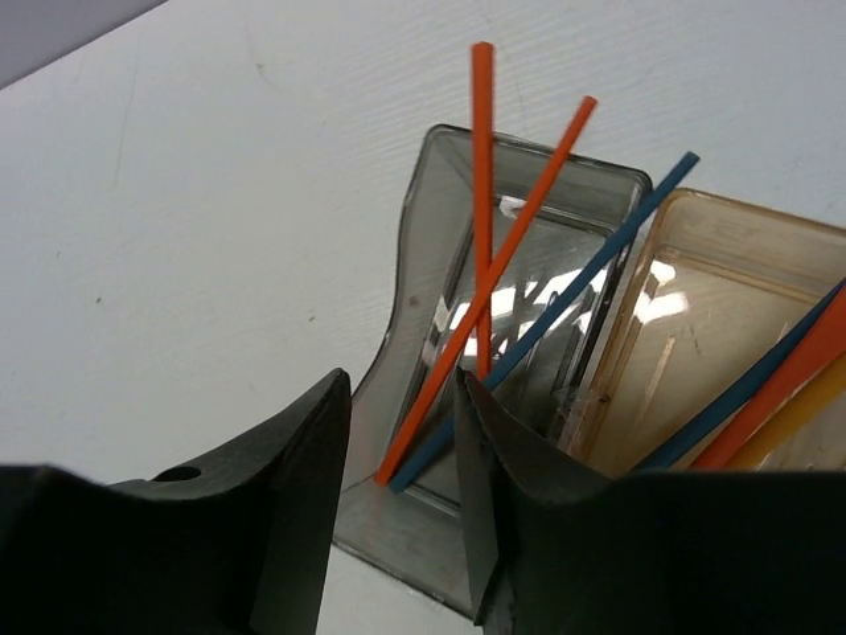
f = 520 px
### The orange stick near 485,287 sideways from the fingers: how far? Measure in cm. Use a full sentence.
Measured sideways from the fingers, the position of the orange stick near 485,287 is 2.9 centimeters right.

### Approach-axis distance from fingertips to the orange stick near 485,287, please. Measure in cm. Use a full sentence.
Moving straight along its axis, the tool tip reaches the level of the orange stick near 485,287 after 5.0 centimeters.

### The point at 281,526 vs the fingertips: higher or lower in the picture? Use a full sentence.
In the picture, the point at 281,526 appears lower than the fingertips.

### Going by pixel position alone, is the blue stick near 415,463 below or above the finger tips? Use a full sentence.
The blue stick near 415,463 appears below the finger tips in the picture.

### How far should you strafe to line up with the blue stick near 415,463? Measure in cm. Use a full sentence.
In the left-right direction, the blue stick near 415,463 is displaced from the claw by 0.3 centimeters right.

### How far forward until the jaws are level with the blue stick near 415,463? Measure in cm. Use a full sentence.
Counting only the direction the gripper points, the blue stick near 415,463 is ahead of the jaw tips by 1.8 centimeters.

